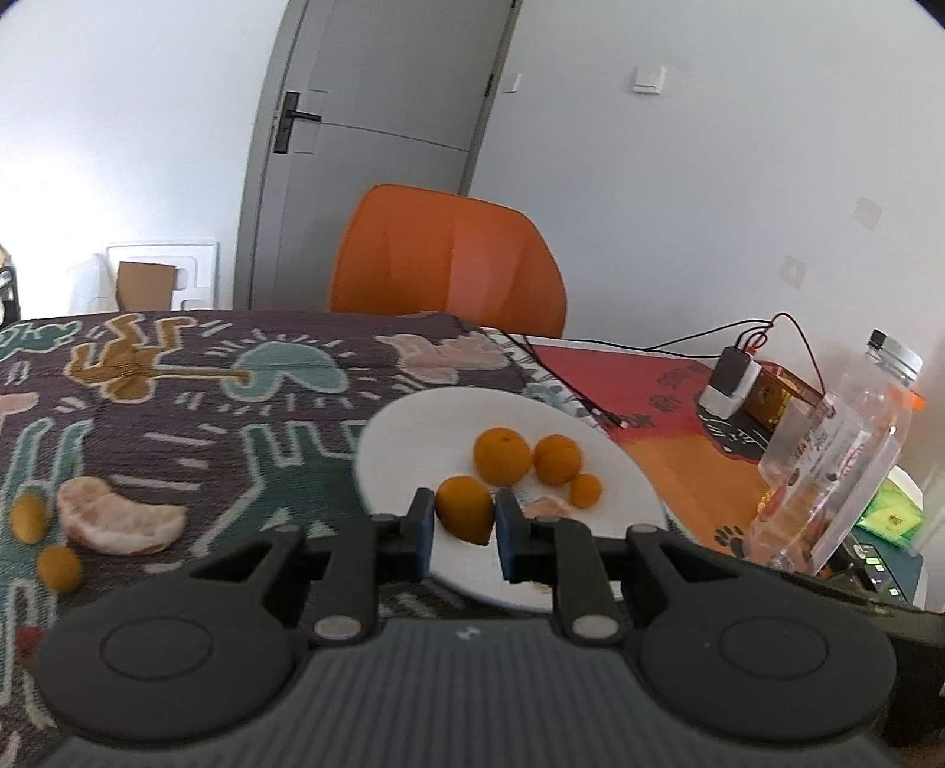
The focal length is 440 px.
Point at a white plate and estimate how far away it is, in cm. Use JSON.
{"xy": [421, 438], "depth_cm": 30.6}
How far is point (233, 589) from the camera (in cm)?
6.3
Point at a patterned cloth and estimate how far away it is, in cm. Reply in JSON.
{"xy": [234, 417], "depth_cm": 30.1}
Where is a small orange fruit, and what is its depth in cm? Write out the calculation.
Location: (500, 452)
Endpoints: (473, 456), (531, 456)
Span in pixels = 531 - 473 = 58 px
Actual span ≈ 4.0 cm
Distance from the camera = focal length * actual span / span in pixels = 440 * 4.0 / 58 = 30.3 cm
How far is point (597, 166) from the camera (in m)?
1.082
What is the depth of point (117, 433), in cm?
23.9
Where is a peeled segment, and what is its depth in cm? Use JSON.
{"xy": [110, 523], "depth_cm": 16.9}
